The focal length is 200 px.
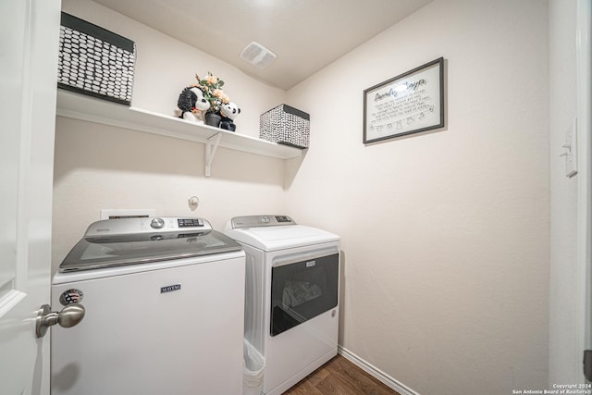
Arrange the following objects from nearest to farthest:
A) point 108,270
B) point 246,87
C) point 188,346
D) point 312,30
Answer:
1. point 108,270
2. point 188,346
3. point 312,30
4. point 246,87

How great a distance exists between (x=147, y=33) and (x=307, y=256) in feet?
6.54

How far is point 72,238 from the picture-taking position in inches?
50.1

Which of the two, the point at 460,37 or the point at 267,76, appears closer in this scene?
the point at 460,37

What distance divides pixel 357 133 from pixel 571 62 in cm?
106

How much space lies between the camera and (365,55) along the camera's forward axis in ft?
5.30

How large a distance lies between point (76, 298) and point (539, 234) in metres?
1.95

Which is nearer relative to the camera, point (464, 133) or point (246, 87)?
point (464, 133)

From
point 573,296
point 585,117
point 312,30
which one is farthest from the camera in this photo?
point 312,30

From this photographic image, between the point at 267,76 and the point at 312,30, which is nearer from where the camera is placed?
the point at 312,30

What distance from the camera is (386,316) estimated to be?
144cm

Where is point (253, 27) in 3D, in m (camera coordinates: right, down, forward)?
(-0.31, -1.24, 1.50)

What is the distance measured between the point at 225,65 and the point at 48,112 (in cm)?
166

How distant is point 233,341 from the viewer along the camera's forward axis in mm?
1129

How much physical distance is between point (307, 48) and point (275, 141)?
800mm

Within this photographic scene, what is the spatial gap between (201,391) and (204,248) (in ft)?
2.33

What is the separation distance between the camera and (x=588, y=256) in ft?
1.52

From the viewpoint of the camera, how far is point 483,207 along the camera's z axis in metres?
1.08

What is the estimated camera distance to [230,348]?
112 centimetres

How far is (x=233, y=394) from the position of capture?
1.14 metres

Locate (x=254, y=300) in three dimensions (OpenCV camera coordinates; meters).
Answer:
(-0.27, 0.67, 1.33)

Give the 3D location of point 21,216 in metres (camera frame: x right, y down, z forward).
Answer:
(-0.54, 0.04, 0.41)

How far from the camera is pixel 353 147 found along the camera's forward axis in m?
1.67
